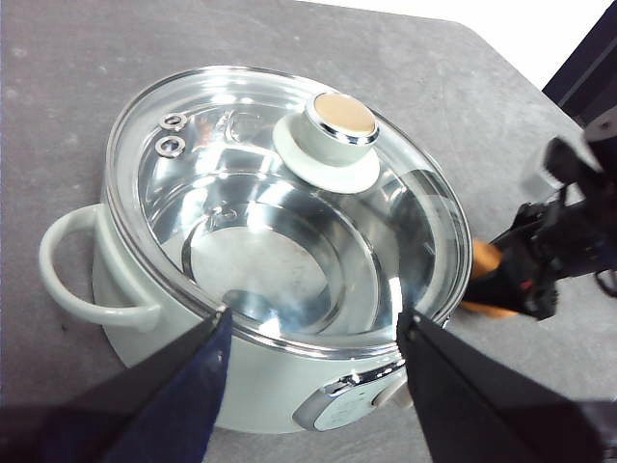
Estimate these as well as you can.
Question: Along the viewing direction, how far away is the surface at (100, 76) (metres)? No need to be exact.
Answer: 0.49 m

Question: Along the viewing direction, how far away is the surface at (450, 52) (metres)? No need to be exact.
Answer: 0.93 m

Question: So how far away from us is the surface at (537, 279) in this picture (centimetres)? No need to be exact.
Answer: 37 cm

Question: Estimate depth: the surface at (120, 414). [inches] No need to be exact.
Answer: 3 in

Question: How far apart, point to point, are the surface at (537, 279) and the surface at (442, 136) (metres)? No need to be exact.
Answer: 0.37 m

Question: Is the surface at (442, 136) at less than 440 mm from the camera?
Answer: nope

